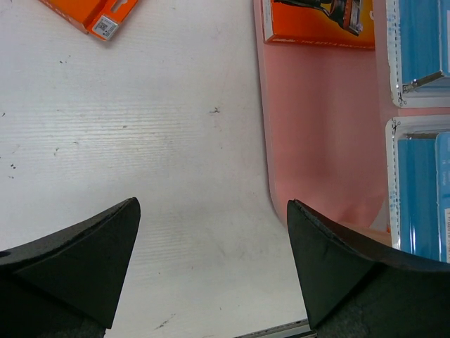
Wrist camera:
> How far should the hand move laterally to line up with the orange razor pack located at (99, 17)? (Unit: mm) Digits only. Use signs: + is right.
-124
> After a 500 mm push forward along its pointing axis, is the end effector still shy of the orange razor pack located at (99, 17)?
No
